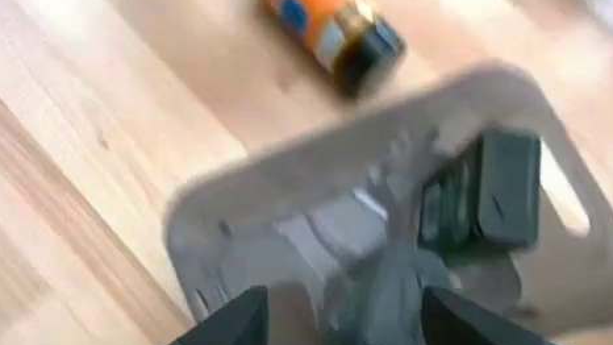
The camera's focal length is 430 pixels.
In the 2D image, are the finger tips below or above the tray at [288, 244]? below
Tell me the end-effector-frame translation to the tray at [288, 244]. 2.7 centimeters left, 5.1 centimeters down, 15.6 centimeters forward
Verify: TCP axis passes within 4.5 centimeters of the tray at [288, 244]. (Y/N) N
